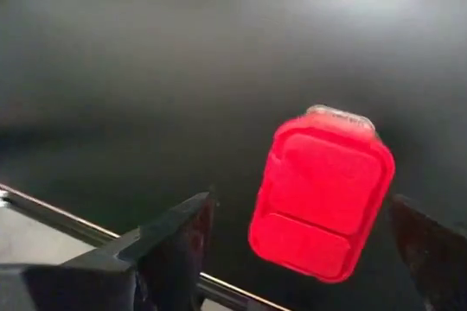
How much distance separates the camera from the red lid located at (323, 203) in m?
0.115 m
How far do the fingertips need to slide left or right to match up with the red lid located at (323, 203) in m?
0.009 m to the right
